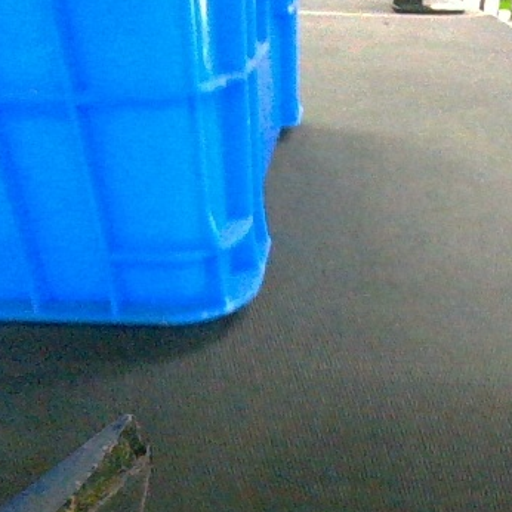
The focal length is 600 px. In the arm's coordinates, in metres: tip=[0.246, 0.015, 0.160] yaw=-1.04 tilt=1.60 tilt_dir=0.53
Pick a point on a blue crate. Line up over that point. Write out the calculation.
Blue crate: pixel (59, 114)
Going straight down, the gripper lands: below the image
Gap right in the image ≈ -0.097 m
Gap up in the image ≈ 0.110 m
Image right, in the arm's axes = (cos(yaw), sin(yaw)) = (cos(-1.04), sin(-1.04)) = (0.506, -0.862)
Image up, in the arm's axes = (-sin(yaw), cos(yaw)) = (0.862, 0.506)
Move = gap right × image right + gap up × image up = -0.097 × (0.506, -0.862) + 0.110 × (0.862, 0.506) = (0.046, 0.139) m
Target = tip + move = (0.246, 0.015) + (0.046, 0.139) = (0.292, 0.154) m
Length of the move = √(0.046² + 0.139²) = 0.146 m
Lined up before the move (within 0.02 m)? 0.146 ≥ 0.02, so no
